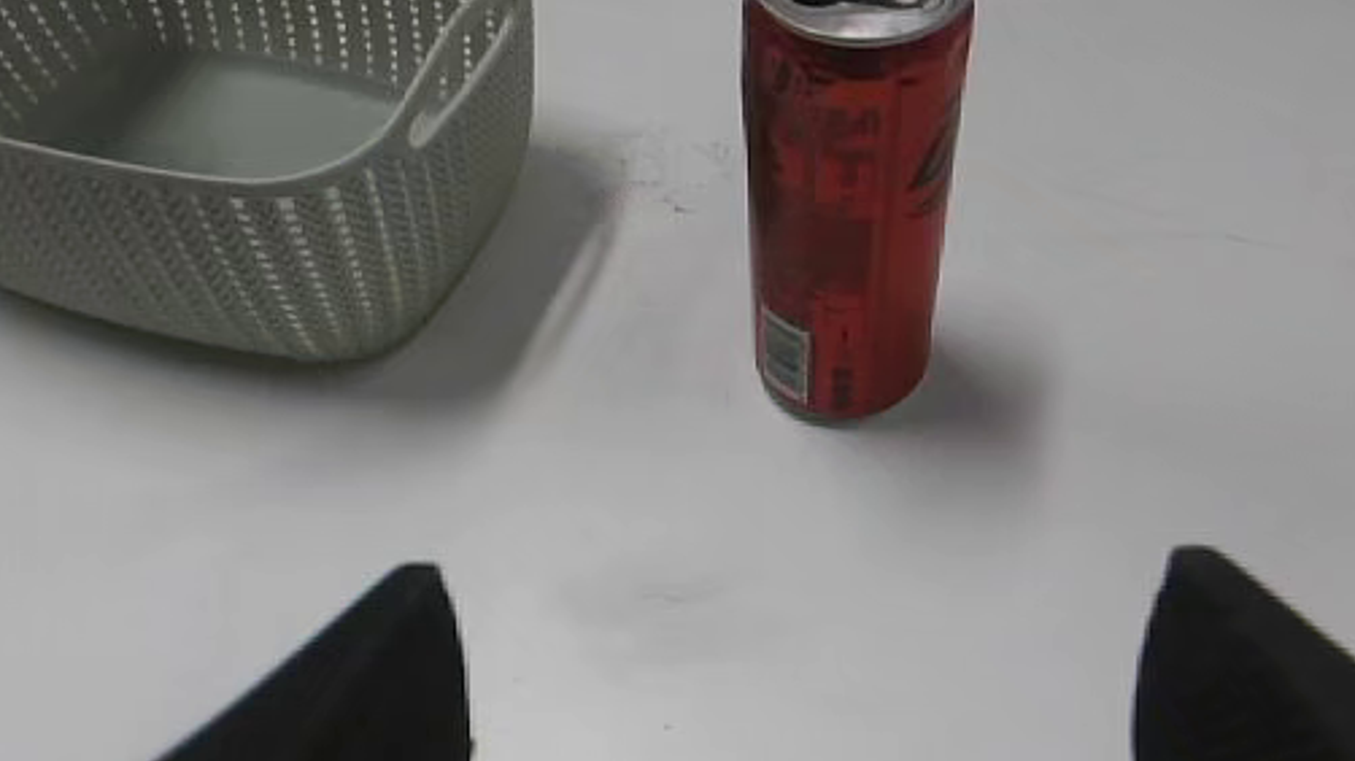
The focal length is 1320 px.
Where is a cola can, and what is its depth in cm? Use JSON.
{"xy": [856, 165], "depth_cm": 31.6}
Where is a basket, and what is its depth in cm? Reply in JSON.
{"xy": [236, 93], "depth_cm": 48.8}
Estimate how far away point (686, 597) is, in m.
0.356
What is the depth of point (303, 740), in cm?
8.6
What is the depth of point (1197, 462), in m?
0.387
